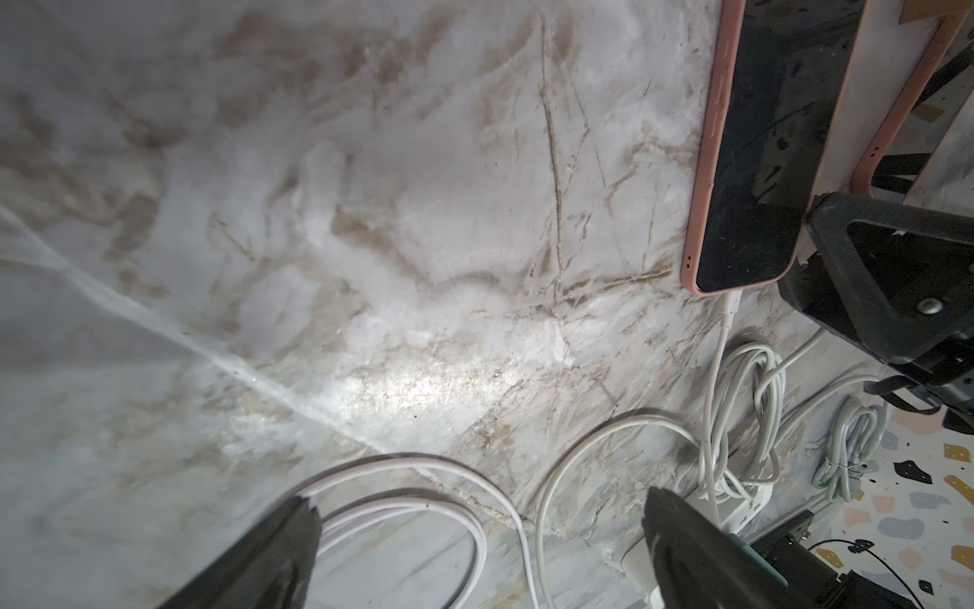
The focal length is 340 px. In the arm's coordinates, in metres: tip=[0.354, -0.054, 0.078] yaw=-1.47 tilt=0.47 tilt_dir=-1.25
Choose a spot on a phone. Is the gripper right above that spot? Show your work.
Phone: at (786, 45)
Going straight down, the gripper lands at: (415, 388)
Error right in the picture ≈ 0.184 m
Error up in the picture ≈ 0.135 m
Picture right, in the arm's axes = (cos(yaw), sin(yaw)) = (cos(-1.47), sin(-1.47)) = (0.101, -0.995)
Picture up, in the arm's axes = (-sin(yaw), cos(yaw)) = (0.995, 0.101)
Move = error right * picture right + error up * picture up = 0.184 * (0.101, -0.995) + 0.135 * (0.995, 0.101) = (0.153, -0.169) m
New position = tip + move = (0.354, -0.054) + (0.153, -0.169) = (0.507, -0.223) m
Distance to move = sqrt(0.153^2 + (-0.169)^2) = 0.228 m
Lined up (within 0.02 m)? 0.228 >= 0.02, so no
